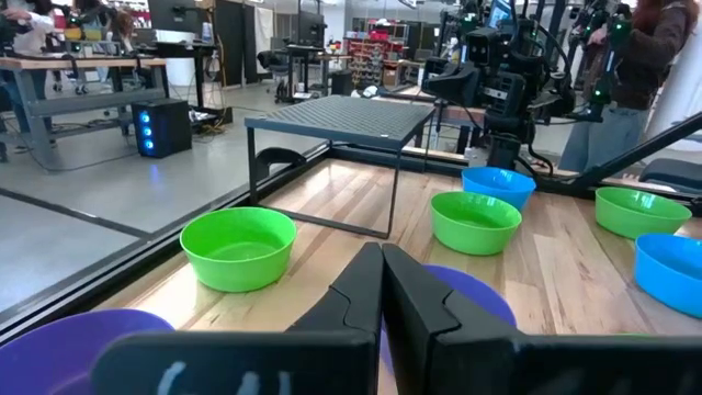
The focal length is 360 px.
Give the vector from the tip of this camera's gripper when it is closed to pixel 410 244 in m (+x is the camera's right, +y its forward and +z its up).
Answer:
(0.066, 0.361, -0.038)

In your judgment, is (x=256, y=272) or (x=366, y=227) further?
(x=366, y=227)

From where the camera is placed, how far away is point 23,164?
278.7 centimetres

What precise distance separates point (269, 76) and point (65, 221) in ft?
8.912

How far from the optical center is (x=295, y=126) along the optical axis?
0.464 m

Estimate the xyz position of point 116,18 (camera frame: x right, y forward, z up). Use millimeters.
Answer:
(-1653, 2455, 1278)

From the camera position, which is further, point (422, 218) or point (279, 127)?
point (422, 218)

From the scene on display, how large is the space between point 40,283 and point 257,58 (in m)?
3.109

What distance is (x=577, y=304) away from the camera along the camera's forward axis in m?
0.376

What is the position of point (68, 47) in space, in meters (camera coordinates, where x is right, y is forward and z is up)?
(-1.797, 2.217, 0.967)

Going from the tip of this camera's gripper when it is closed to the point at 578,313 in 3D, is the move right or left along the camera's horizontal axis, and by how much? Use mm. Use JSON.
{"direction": "right", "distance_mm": 221}

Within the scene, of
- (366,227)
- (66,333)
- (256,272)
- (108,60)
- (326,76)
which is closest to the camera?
(66,333)

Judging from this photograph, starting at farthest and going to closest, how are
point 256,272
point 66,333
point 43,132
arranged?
point 43,132, point 256,272, point 66,333

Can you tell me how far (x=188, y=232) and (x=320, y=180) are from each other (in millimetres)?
323

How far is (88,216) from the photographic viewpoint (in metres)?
2.125

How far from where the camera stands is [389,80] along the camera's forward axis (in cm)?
395.3

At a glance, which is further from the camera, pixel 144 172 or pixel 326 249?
pixel 144 172

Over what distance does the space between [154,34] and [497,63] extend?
337.7 centimetres

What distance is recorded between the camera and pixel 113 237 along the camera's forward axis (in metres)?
1.951

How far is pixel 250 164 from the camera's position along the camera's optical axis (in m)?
0.514

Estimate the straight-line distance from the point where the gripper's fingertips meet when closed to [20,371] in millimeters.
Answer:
262

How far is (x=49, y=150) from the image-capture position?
2.843 m

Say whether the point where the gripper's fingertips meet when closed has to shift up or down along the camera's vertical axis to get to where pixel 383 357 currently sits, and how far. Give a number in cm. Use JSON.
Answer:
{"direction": "down", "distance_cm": 10.6}

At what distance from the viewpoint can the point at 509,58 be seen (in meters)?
0.550

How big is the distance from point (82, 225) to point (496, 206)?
234.2 cm

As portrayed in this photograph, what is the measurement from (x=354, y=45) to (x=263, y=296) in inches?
161.34

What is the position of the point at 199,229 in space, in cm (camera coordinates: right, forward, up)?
(-17.0, 39.0, -3.2)
